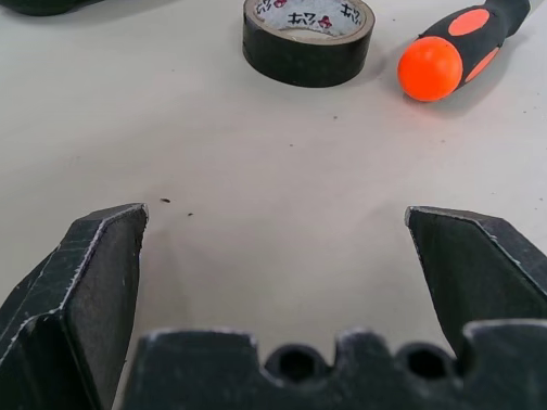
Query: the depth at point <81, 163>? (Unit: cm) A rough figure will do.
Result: 13
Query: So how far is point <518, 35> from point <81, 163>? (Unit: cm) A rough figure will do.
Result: 20
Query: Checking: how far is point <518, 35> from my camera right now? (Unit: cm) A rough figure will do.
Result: 21
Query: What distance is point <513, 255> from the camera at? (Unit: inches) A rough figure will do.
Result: 3
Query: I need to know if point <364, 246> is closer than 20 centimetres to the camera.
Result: yes
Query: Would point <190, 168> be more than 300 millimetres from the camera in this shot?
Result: no
